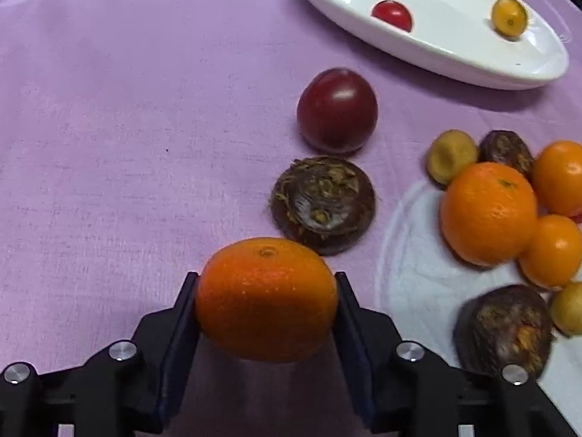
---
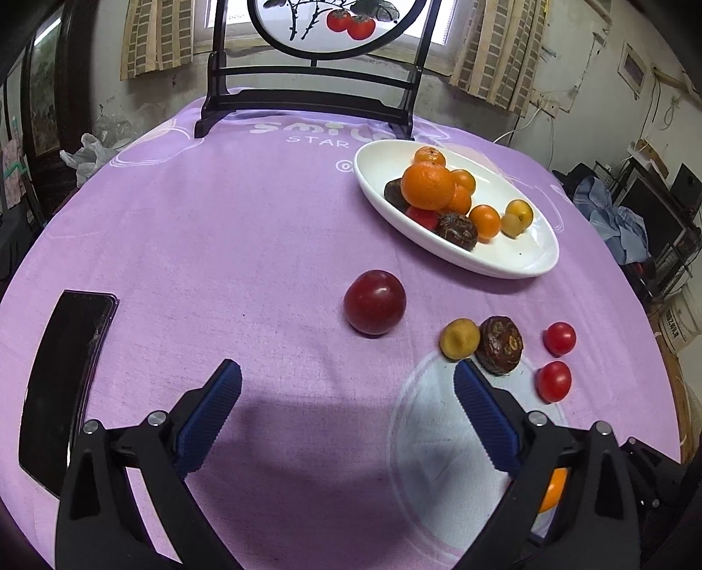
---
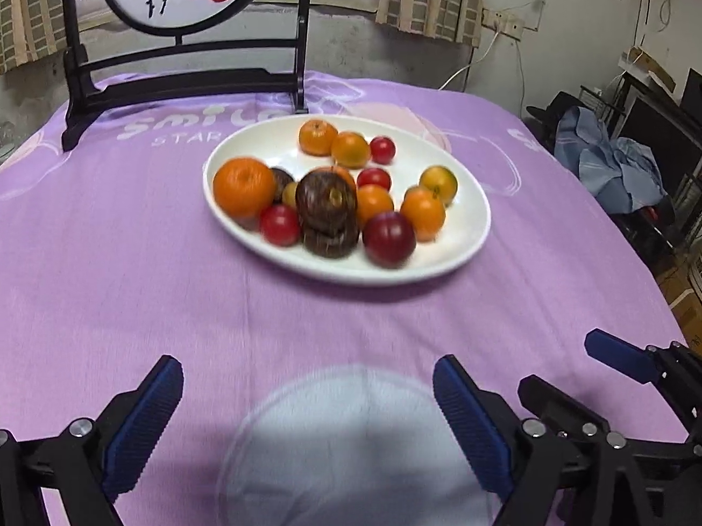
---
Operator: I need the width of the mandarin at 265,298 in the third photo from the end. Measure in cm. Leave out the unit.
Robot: 4.1
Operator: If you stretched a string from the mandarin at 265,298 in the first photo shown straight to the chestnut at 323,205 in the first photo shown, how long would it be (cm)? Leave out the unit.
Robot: 5.2
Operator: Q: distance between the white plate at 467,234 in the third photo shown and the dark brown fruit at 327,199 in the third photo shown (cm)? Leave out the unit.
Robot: 12.8
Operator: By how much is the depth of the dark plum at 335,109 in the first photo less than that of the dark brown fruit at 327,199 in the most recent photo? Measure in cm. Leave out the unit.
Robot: 6.4
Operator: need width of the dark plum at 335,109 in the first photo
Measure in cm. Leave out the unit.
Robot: 3.6
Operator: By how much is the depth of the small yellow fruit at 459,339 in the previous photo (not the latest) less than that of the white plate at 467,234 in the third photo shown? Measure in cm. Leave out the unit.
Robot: 9.6
